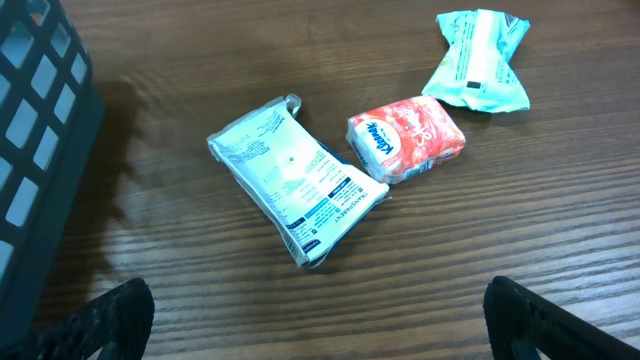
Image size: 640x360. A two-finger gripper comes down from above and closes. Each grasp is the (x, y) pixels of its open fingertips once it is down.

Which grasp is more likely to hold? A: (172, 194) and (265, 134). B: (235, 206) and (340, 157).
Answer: B

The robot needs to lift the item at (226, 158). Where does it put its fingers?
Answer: [[239, 216], [336, 150]]

